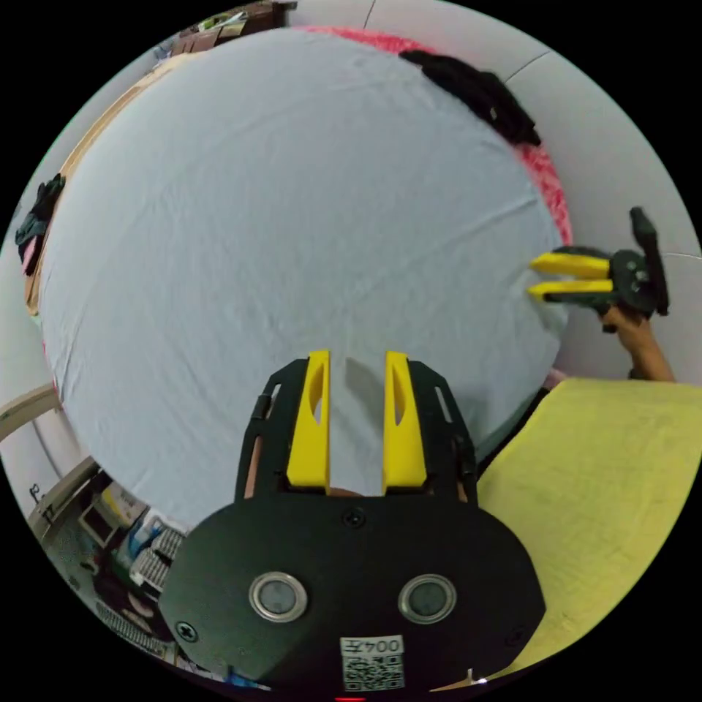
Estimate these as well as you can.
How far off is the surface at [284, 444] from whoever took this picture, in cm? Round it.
7
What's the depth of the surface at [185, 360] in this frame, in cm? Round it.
17
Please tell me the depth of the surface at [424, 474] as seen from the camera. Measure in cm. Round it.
6
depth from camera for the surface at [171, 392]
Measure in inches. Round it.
7
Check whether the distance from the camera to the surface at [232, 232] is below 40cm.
Yes
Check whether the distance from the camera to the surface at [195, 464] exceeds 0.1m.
Yes
